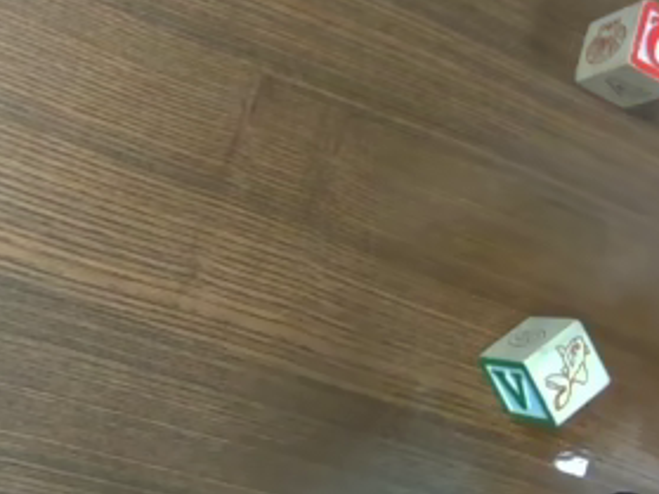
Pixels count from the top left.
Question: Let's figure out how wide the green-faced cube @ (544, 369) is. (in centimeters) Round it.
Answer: approx. 4 cm

